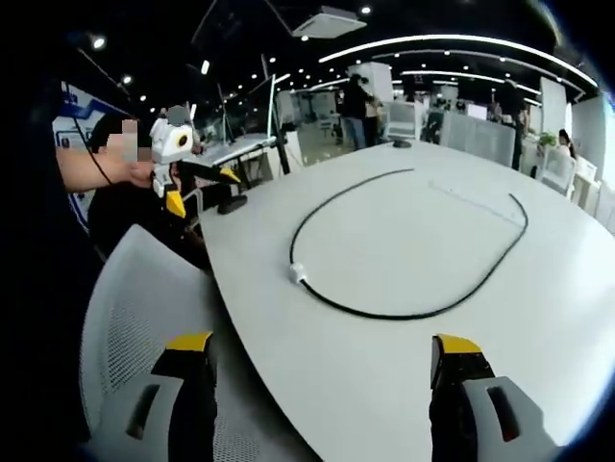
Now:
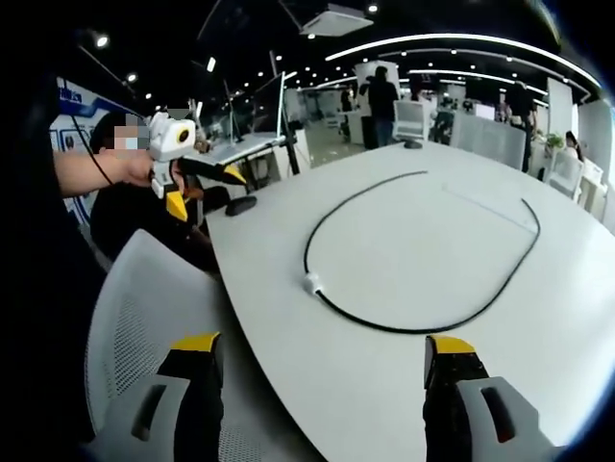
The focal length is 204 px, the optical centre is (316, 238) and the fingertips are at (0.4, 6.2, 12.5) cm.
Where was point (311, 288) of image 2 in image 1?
[295, 278]
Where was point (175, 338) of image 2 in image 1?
[169, 335]
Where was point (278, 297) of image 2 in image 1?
[265, 288]
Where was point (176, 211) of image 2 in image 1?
[175, 208]
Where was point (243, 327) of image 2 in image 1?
[234, 323]
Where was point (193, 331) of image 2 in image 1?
[186, 328]
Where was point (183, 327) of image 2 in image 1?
[175, 323]
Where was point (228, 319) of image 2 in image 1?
[219, 314]
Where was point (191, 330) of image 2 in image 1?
[184, 326]
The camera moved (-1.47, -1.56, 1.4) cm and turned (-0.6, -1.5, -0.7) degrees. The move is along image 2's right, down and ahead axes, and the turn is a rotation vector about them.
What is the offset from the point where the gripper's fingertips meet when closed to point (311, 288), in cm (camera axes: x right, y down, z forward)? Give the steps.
Same point in image 1: (295, 278)
Lens distortion: small
With the camera's turn undone = (295, 278) rotated by (0.6, 1.5, 0.7) degrees = (300, 275)
Disparity in y = 275 - 288 = -13 px
Pixels from centre = 275 - 238 = 37 px
Depth = (focal length · move down - pixels from centre · move ahead) / disparity = (204 · (-1.56) - 37 · 1.4) / (-13) = (-318.24 - 51.8) / (-13) = -370.04 / (-13) = 28.5 cm
Right of the camera = (x - centre x) · depth / focal length = (311 - 316) · 28.5 / 204 = -0.7 cm
Down from the camera = (y - centre y) · depth / focal length = (288 - 238) · 28.5 / 204 = 7.0 cm
Offset = (right, down, depth) - fingertips = (-0.7, 7.0, 28.5) - (0.4, 6.2, 12.5) = (-1.1, 0.8, 16.0) cm
If I closed now, would that point be between the fingertips? no
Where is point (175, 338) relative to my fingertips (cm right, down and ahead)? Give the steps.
Same point in image 1: (169, 335)
Lens distortion: too large to triangulate
Depth by eye ≈ 19.9 cm
Right of the camera ≈ -18.9 cm
Down from the camera ≈ 13.3 cm
Offset = (right, down, depth) - fingertips = (-18.9, 13.3, 19.9) - (0.4, 6.2, 12.5) = (-19.3, 7.1, 7.4) cm
If I closed now, would that point be between the fingertips? no
